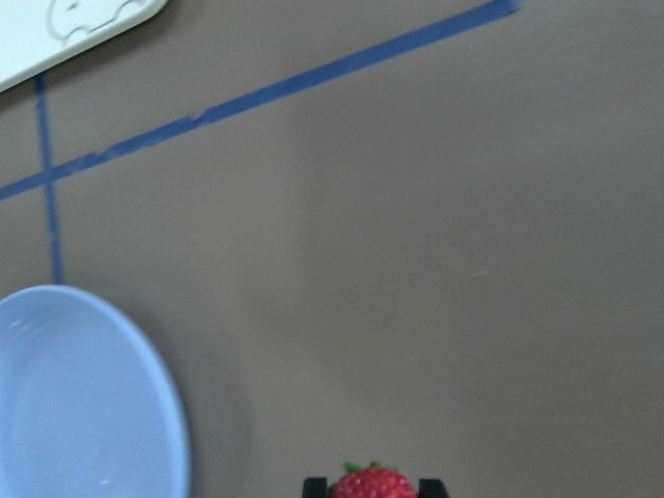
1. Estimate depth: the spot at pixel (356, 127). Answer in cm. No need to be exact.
Somewhere near 26 cm.
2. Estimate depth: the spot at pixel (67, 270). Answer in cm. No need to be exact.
Somewhere near 33 cm.
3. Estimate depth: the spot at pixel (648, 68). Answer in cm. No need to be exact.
Somewhere near 21 cm.
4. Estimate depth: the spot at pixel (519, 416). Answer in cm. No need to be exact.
Somewhere near 22 cm.
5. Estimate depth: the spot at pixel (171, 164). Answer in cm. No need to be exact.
Somewhere near 30 cm.
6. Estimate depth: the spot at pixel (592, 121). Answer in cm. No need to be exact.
Somewhere near 22 cm.
